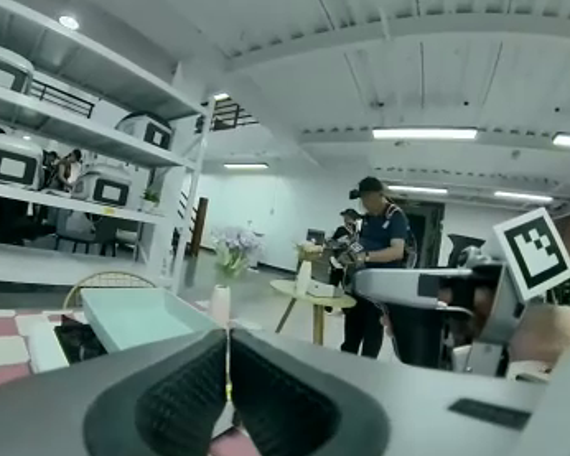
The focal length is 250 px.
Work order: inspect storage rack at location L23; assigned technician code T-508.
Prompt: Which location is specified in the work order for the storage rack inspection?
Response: Location L23

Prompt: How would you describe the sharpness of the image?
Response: The image is rather soft, with little fine detail visible.

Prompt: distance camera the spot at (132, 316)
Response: 13.0 inches.

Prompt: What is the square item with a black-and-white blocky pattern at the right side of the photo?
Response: A printed fiducial marker

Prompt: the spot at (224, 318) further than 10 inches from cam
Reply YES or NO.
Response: YES.

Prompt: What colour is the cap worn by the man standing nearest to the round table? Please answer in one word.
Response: Black

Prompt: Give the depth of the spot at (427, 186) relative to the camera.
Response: 193.5 inches.

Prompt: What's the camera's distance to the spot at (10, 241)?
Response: 41.7 inches.

